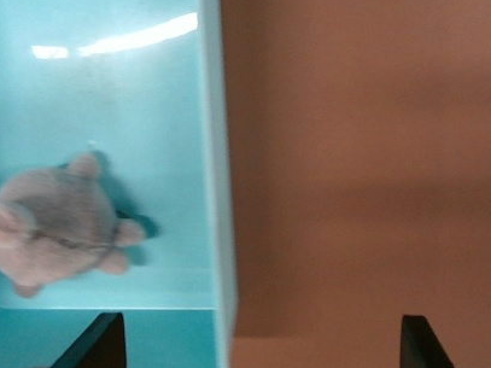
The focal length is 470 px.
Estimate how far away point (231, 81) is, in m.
0.366
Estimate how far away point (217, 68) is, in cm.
33.6
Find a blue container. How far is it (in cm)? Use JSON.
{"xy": [62, 35], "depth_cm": 36.2}
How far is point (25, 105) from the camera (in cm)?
37.7
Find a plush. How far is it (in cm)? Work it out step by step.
Location: (51, 226)
Endpoints: (41, 169), (73, 274)
Apparent size = √((73 − 41)² + (274 − 169)²) = 110 px
True size ≈ 8.2 cm
Depth = focal length × true size ÷ apparent size = 470 × 8.2 ÷ 110 = 35.0 cm
